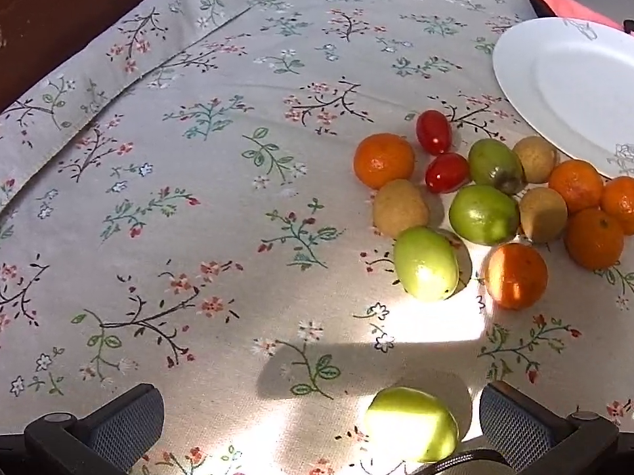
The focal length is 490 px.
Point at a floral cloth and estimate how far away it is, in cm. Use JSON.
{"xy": [164, 217], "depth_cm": 24.4}
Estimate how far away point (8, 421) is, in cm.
18.3
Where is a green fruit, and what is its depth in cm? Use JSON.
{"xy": [422, 256], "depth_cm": 20.7}
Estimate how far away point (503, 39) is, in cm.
32.8
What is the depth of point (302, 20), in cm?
36.7
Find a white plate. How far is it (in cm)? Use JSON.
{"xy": [616, 105], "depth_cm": 30.7}
